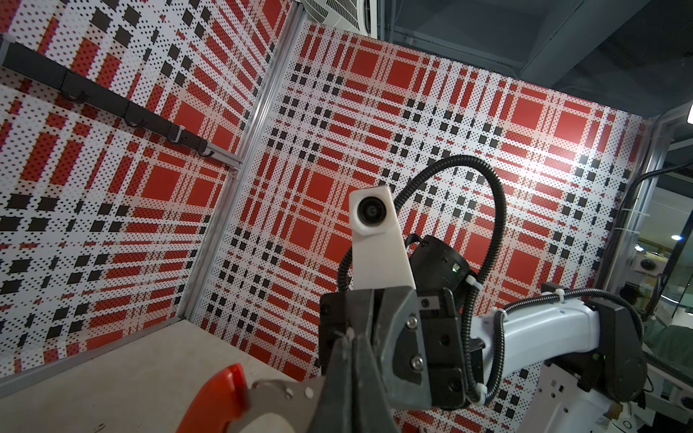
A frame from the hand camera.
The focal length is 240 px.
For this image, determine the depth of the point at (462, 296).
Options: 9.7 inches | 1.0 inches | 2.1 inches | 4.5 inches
9.7 inches

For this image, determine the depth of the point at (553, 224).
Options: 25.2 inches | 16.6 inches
25.2 inches

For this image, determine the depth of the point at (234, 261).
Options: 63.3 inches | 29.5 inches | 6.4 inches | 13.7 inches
29.5 inches

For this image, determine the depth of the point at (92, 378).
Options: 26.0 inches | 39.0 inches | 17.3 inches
17.3 inches

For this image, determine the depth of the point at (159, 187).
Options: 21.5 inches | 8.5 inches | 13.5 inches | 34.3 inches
21.5 inches

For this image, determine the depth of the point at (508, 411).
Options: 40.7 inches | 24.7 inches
24.7 inches

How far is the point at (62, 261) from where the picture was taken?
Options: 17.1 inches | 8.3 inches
17.1 inches

